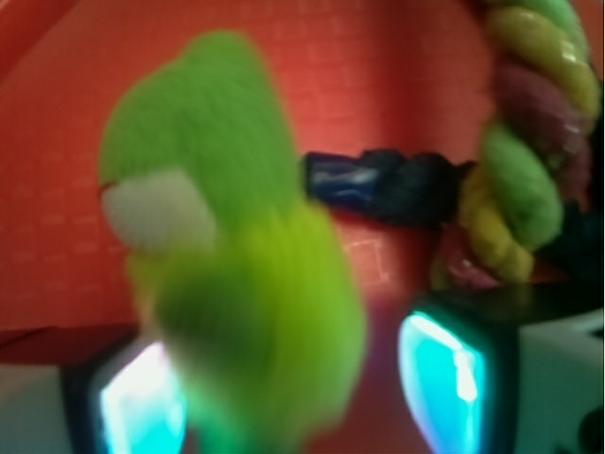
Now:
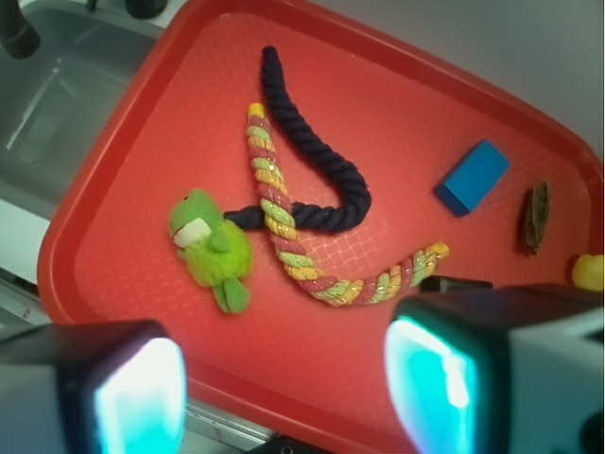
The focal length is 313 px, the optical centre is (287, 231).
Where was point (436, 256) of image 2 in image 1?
out of view
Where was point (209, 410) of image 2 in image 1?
out of view
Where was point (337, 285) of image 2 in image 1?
out of view
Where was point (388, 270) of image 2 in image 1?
out of view
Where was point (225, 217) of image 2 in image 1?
moved
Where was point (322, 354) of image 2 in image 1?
out of view
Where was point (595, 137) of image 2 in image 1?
out of view
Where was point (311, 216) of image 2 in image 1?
out of view
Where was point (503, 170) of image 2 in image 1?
out of view
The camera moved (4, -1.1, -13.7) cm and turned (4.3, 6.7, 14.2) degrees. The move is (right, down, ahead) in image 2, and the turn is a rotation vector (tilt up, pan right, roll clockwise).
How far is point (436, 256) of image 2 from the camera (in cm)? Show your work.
Same point in image 1: out of view, so can't triangulate
Estimated depth: about 20.8 cm
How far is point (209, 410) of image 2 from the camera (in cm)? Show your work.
Same point in image 1: out of view, so can't triangulate
Estimated depth: about 17.9 cm
